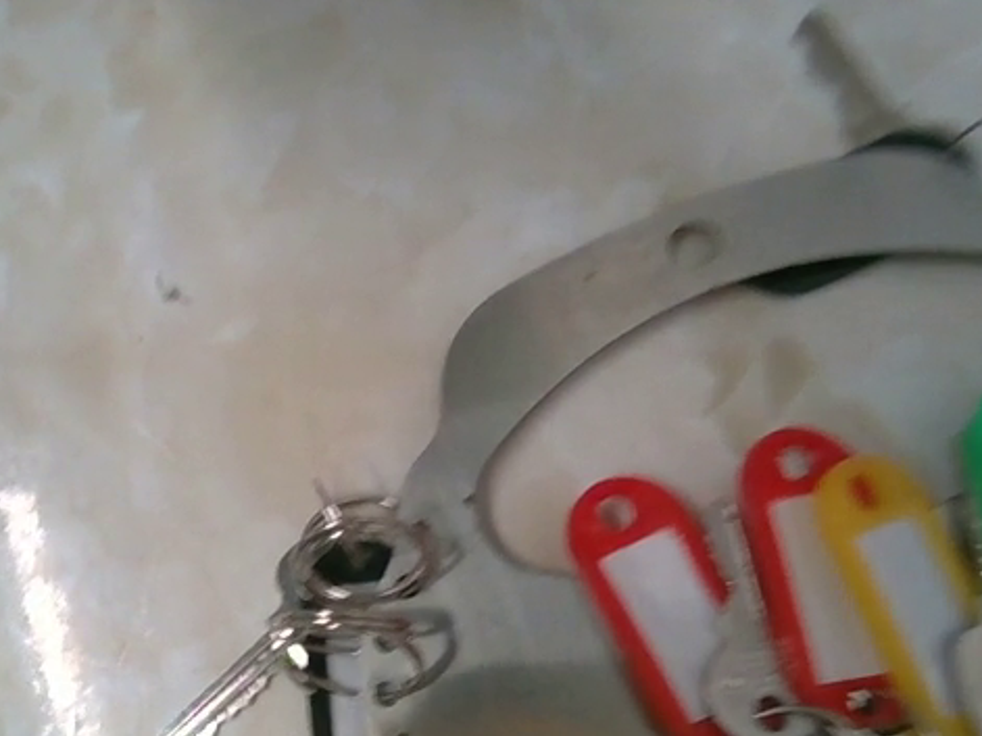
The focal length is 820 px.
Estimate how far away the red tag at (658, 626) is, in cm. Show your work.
Real size ~ 2.0 cm
Opposite edges: (618, 646), (727, 593)
Size in pixels = sqrt((727 - 618)**2 + (646 - 593)**2) = 121 px
Distance = focal length * real size / size in pixels = 820 * 2.0 / 121 = 13.6 cm
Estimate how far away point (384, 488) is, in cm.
15.3
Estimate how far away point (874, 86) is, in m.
0.165
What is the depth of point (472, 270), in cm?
16.3
